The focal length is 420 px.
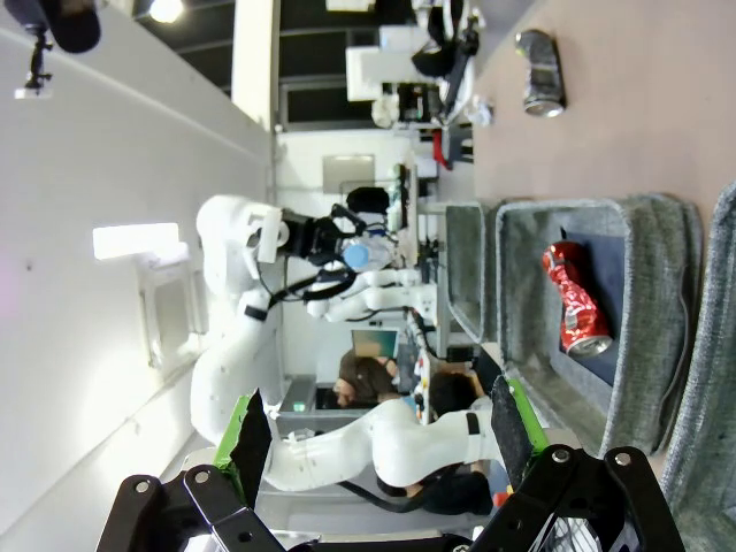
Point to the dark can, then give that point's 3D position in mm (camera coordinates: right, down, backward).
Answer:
(541, 71), at (222, -271, -448)

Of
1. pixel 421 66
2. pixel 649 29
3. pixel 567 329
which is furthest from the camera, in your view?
pixel 421 66

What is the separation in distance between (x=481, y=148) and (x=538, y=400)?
2.009ft

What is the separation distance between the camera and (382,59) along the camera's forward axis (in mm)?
4697

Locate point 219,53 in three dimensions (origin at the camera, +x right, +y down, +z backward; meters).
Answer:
(-2.001, -3.223, -4.935)

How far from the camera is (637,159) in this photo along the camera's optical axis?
32.5 cm

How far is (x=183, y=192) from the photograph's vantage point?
3.132 metres

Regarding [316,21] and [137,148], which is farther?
[316,21]

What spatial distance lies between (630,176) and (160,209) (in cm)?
301.1

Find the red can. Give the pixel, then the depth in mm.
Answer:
(575,314), 397 mm

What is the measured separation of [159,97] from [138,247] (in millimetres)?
1166

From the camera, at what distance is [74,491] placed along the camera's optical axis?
5.215ft

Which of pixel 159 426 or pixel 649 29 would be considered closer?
pixel 649 29

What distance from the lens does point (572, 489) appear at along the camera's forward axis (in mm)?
88

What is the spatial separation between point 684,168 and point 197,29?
6426mm

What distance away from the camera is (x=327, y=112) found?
540.6cm

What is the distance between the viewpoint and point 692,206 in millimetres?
251

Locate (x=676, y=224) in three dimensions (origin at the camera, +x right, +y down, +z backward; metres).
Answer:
(0.233, -0.047, -0.249)

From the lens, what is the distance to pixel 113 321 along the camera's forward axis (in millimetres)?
2155
